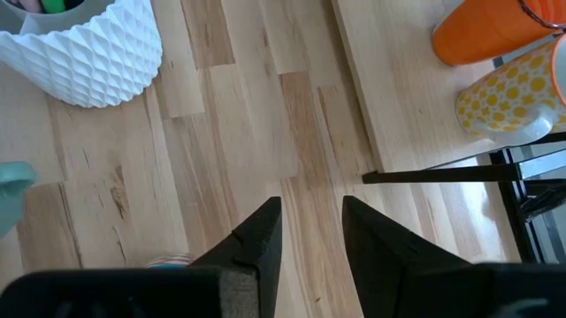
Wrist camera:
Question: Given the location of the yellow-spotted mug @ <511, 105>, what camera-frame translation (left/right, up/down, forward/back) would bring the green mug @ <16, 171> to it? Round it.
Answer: 16 in to the right, then 2 in up, then 3 in forward.

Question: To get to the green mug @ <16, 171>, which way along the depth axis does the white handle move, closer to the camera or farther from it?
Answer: Closer.

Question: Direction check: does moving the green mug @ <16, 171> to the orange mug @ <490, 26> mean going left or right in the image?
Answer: Right.

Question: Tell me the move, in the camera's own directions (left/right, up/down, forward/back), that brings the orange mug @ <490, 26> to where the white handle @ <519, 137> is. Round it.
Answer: 2 in to the right, then 4 in down, then 1 in forward.

